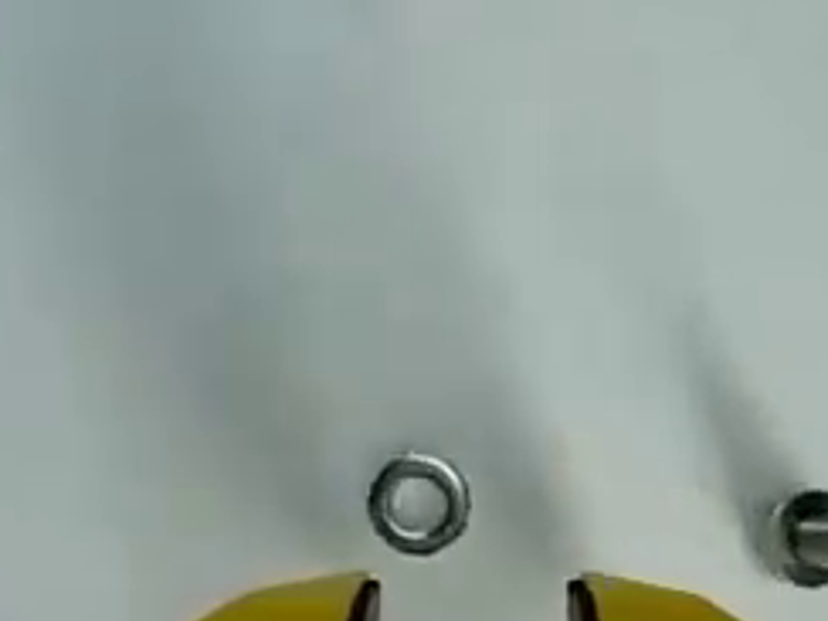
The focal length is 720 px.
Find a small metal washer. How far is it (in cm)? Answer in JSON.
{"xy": [412, 466], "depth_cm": 13.4}
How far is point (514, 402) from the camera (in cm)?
13.7
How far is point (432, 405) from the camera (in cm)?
13.8
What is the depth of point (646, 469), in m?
0.13
